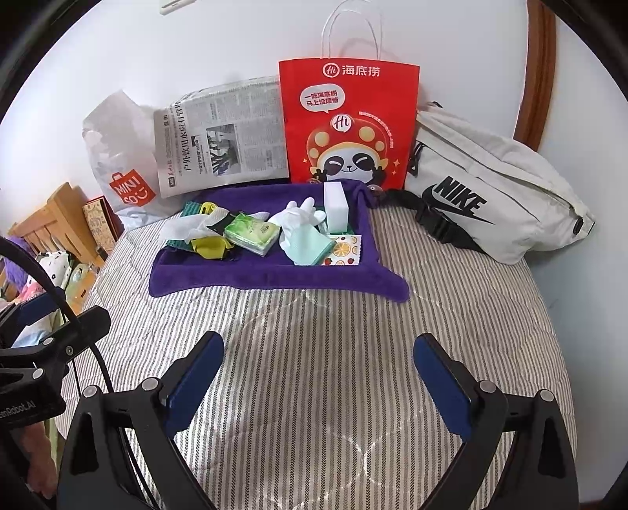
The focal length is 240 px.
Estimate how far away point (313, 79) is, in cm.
30.4
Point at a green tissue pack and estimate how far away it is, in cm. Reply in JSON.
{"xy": [251, 233], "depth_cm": 35.5}
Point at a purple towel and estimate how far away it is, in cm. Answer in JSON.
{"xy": [274, 281], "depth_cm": 32.6}
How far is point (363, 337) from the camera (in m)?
0.28
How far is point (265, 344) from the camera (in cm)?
28.4
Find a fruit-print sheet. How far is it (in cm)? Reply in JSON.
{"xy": [343, 251], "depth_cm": 35.5}
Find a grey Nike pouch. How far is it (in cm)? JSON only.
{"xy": [490, 192], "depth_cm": 30.4}
